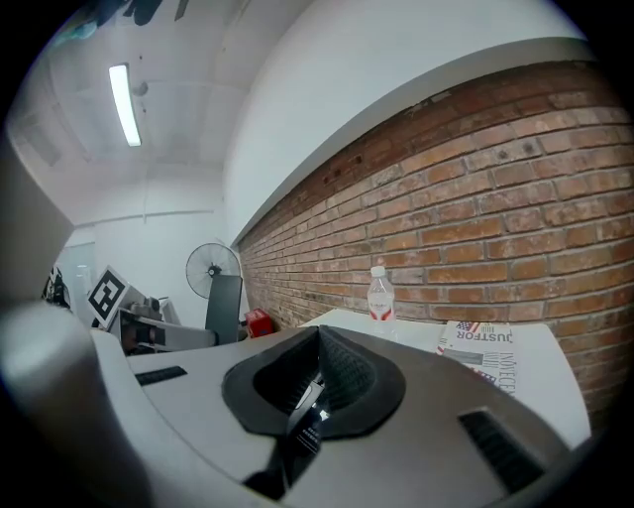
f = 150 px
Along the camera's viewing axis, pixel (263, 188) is 92.7 cm out.
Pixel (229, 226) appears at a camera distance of 211.5 cm.
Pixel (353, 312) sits 64.4 cm from the camera.
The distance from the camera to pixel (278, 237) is 114.2 cm.
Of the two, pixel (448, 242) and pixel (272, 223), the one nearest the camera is pixel (448, 242).
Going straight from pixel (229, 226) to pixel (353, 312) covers 222.9 cm.
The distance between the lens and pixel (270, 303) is 147.7 cm.
